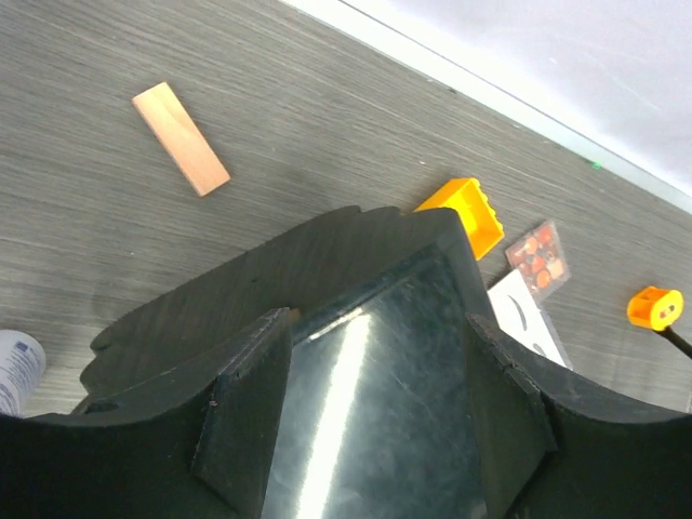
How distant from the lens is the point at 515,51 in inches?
15.21

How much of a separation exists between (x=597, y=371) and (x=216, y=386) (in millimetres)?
573

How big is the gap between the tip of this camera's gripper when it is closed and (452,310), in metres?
0.08

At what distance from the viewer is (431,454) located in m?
0.22

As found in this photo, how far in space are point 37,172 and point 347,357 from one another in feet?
0.80

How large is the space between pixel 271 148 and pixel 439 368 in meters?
0.22

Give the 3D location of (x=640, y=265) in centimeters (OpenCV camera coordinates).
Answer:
(36.8, 0.7, 55.3)

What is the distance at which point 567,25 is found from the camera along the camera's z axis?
33.3 centimetres

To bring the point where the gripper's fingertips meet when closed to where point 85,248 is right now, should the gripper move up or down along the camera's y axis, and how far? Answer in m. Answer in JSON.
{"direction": "up", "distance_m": 0.026}

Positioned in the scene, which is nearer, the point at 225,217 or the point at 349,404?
the point at 349,404

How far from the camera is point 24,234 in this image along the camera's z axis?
12.16 inches

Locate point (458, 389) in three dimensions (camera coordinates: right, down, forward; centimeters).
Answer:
(5.6, 6.4, 22.4)

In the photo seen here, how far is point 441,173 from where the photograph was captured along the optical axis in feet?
1.39

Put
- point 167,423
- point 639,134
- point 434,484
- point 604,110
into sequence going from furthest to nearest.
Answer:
point 639,134 → point 604,110 → point 434,484 → point 167,423

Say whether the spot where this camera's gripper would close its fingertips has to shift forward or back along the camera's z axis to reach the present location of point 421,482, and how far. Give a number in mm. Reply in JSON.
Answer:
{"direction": "forward", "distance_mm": 71}

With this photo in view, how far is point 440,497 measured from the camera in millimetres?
226

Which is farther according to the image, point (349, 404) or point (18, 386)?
point (18, 386)

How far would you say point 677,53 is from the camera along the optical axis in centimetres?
32.5

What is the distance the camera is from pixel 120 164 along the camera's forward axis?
325 mm

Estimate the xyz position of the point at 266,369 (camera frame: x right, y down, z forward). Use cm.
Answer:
(-1.9, 2.7, 11.8)

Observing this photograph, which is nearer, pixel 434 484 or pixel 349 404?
pixel 349 404

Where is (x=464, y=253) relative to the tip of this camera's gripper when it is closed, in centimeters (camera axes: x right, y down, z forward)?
(4.8, -2.2, 7.5)

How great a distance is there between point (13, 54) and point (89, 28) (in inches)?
1.80

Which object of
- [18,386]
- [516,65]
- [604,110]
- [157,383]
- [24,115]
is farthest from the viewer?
[604,110]

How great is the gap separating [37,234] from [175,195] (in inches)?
3.41

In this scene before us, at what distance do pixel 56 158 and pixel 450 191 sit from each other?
29.2 centimetres

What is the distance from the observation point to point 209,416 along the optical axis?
8.0cm
